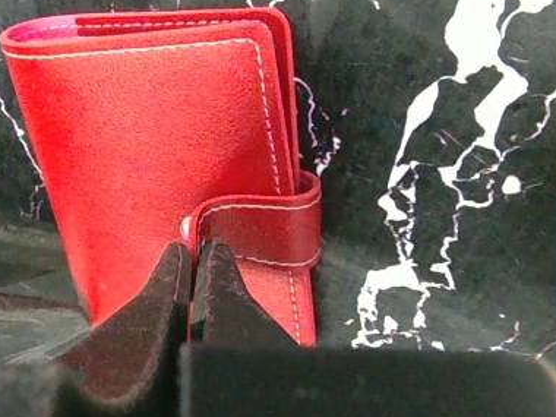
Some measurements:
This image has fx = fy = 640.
Q1. Need to know if the spot at pixel (545, 344) is further from the camera than the spot at pixel (182, 328).
A1. yes

Q2. What distance separates the spot at pixel (202, 148) from the camera? In m, please. A rough figure will do. Digits only.
A2. 0.15

Q3. How distant is the spot at pixel (545, 344) from the spot at pixel (202, 148)? In m, please. A rough figure will do. Digits only.
A3. 0.10

Q4. How far is the spot at pixel (441, 248) from where the picture was taken? In m, please. A rough figure will do. Digits only.
A4. 0.16

Q5. Work out how far the spot at pixel (189, 164) is from the camera's viewpoint. In m, please. A rough figure will do. Digits only.
A5. 0.15

Q6. Checking: how far is the spot at pixel (520, 209) from the spot at pixel (182, 328)? In m, please. A rough figure will do. Digits only.
A6. 0.09

